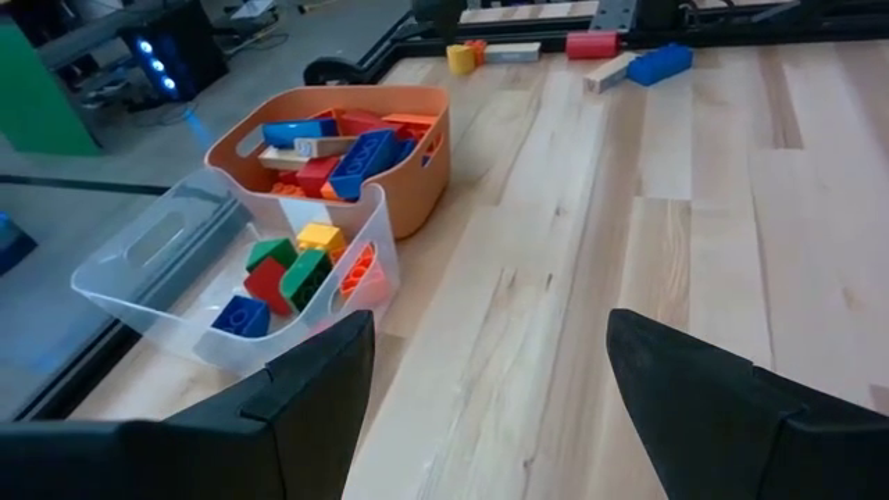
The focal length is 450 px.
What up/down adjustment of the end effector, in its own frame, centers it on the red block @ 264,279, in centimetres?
down by 8.1 cm
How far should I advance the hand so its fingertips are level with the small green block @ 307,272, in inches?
8.3 in
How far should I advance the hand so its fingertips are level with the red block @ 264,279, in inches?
8.7 in
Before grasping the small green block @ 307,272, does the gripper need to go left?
yep
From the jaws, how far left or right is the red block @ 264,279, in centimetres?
left by 15.3 cm
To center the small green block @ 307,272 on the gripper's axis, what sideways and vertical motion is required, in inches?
left by 4.5 in, down by 2.8 in
